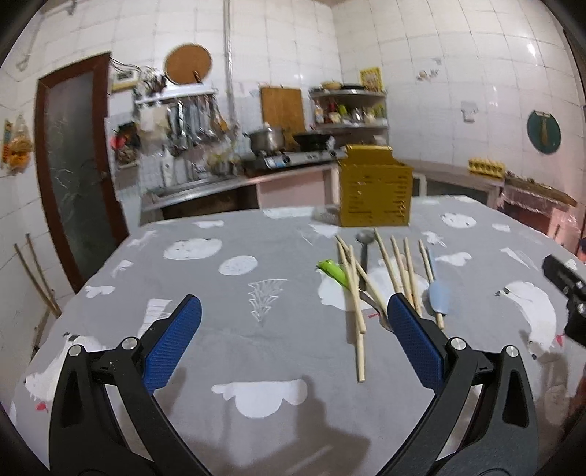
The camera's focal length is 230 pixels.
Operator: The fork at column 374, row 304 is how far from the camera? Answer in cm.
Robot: 24.3
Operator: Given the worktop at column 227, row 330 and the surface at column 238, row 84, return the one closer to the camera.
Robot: worktop at column 227, row 330
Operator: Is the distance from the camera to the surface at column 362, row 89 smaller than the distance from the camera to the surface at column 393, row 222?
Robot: No.
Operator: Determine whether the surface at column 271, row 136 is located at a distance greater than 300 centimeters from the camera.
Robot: No.
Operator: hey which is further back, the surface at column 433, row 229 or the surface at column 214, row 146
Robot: surface at column 214, row 146
